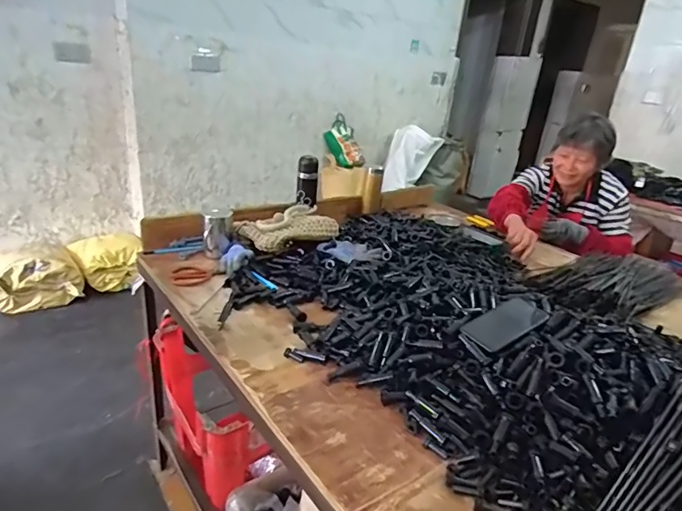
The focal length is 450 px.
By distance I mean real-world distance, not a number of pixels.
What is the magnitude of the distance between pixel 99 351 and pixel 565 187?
6.038ft

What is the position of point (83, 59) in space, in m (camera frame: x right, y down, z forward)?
(-1.305, -0.994, 2.246)

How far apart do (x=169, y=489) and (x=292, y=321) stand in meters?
0.841

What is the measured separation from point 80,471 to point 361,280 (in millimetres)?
1079

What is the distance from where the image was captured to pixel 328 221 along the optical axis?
119.3 cm

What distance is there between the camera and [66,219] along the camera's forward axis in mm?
2423

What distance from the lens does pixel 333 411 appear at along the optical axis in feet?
2.311

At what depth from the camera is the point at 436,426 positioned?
25.93 inches

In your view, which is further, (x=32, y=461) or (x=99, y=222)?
(x=99, y=222)

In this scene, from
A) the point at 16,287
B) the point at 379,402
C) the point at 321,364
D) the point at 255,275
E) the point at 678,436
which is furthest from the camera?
the point at 16,287

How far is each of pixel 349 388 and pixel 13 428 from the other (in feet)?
4.398

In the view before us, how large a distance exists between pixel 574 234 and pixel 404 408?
1059mm

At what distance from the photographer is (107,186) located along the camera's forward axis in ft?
7.949

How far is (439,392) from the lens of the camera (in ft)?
2.413

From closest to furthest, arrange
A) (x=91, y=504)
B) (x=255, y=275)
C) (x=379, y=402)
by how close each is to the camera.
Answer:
(x=379, y=402)
(x=255, y=275)
(x=91, y=504)

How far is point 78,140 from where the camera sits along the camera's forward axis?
93.91 inches

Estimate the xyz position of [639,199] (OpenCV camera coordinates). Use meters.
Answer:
(1.404, -0.264, 2.171)

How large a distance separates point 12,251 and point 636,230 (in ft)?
10.554

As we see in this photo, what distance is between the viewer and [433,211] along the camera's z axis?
162.7cm

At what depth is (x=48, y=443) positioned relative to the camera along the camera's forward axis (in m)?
1.412

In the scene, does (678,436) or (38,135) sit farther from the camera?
(38,135)

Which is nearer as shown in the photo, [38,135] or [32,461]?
[32,461]

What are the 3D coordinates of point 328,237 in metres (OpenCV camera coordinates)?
(-0.033, -0.047, 1.183)
